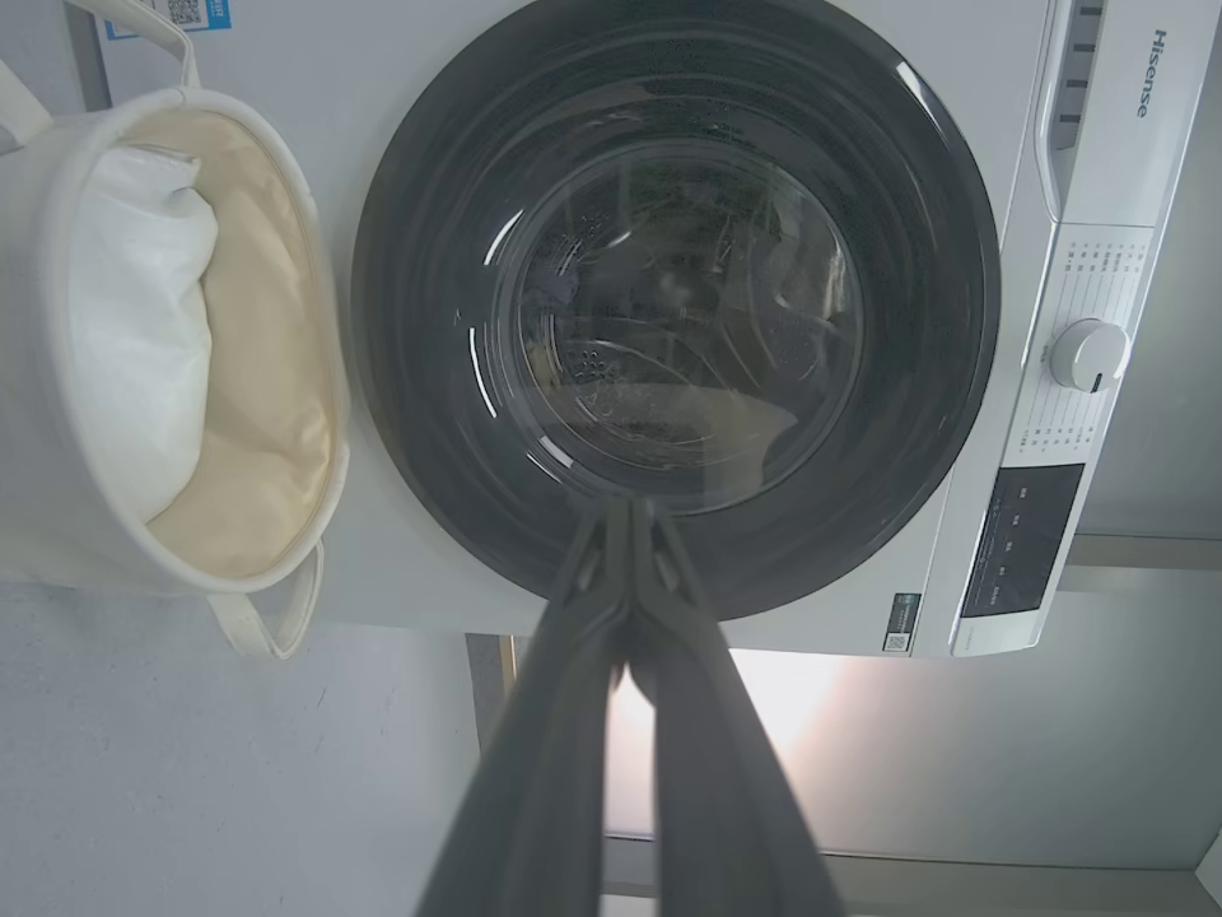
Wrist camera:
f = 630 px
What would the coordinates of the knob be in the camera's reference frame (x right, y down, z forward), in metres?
(0.326, -0.069, 0.442)
